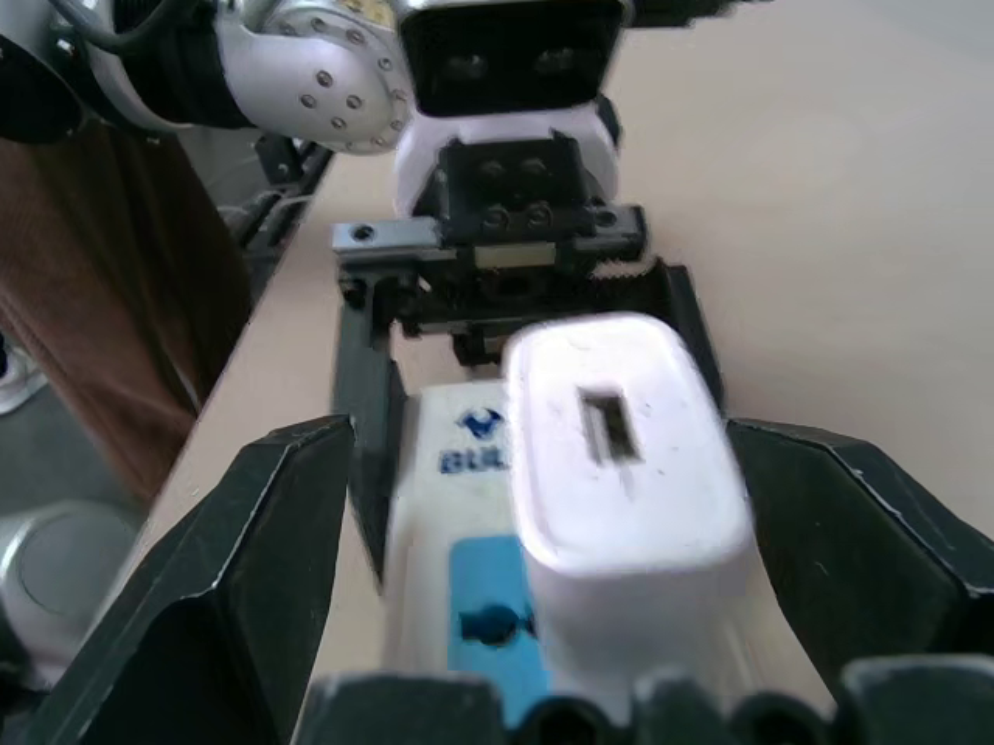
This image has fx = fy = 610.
Q1. open gripper how much for the small white rounded charger block (cm)?
A1. 2.7 centimetres

Q2. What's the biggest dimension of the small white rounded charger block?
A: 2.6 centimetres
B: 5.2 centimetres
A2. B

